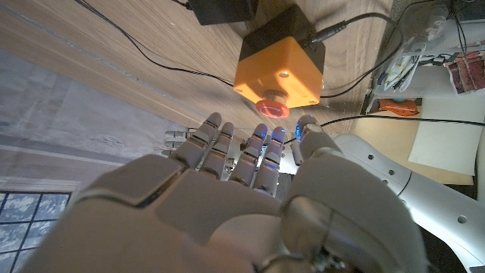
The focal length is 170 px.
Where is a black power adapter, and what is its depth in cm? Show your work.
Pixel: (223, 10)
Opposite edges: (194, 12), (255, 12)
Size in pixels = 255 - 194 = 61 px
Real size ≈ 5.6 cm
Depth = focal length · real size / size in pixels = 170 · 5.6 / 61 = 15.6 cm
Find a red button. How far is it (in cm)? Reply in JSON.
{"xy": [273, 108], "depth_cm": 18.6}
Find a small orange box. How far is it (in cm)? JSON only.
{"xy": [280, 64], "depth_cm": 15.7}
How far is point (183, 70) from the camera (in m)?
0.302
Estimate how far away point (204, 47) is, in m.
0.244
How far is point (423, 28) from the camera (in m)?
1.103
